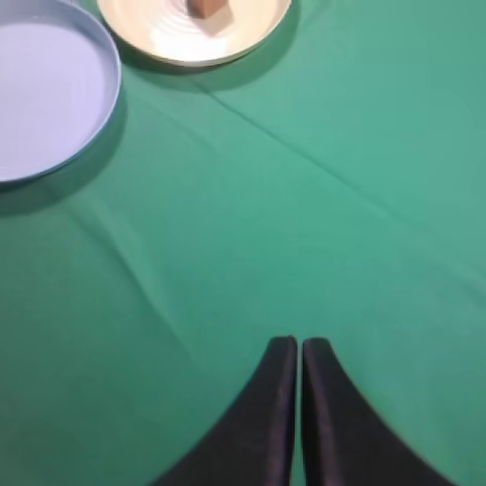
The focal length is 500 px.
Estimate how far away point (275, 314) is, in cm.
41.4
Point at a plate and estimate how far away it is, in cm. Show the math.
Pixel: (159, 27)
Opposite edges: (115, 33), (270, 33)
Size in the image = 270 - 115 = 155 px
Real size ≈ 14.3 cm
Distance = focal length × real size / size in the image = 500 × 14.3 / 155 = 46.1 cm
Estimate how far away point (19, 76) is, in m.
0.46
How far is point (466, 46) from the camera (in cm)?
50.3
